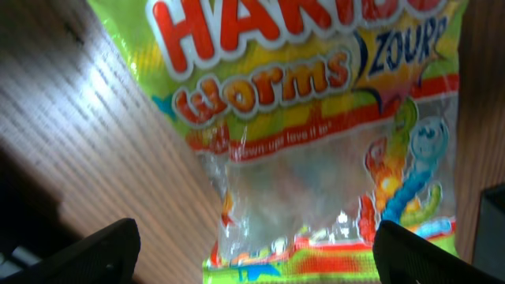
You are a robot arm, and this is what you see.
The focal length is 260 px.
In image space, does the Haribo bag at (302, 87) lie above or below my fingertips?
Above
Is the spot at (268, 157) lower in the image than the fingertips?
No
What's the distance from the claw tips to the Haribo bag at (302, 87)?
Roughly 5.6cm
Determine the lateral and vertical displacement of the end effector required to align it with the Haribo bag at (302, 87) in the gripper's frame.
1.7cm to the right, 5.1cm up
